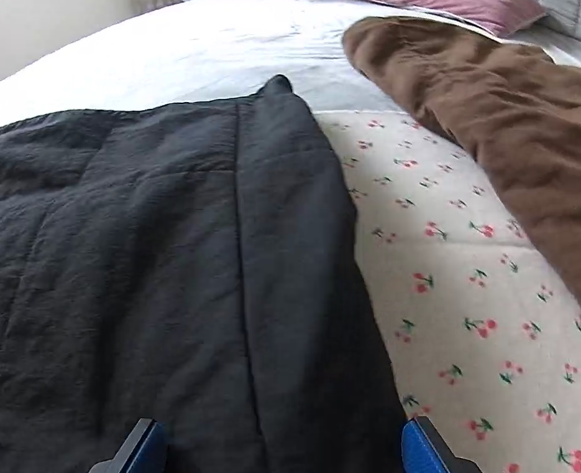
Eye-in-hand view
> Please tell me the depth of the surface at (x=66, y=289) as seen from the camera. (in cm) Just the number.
14.5
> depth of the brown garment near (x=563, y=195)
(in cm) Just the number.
22.0
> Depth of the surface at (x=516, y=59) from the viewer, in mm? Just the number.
390
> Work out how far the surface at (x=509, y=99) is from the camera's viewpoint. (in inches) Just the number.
11.4
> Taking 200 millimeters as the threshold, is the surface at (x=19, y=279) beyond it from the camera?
no
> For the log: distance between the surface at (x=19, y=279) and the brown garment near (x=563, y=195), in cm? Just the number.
32.9
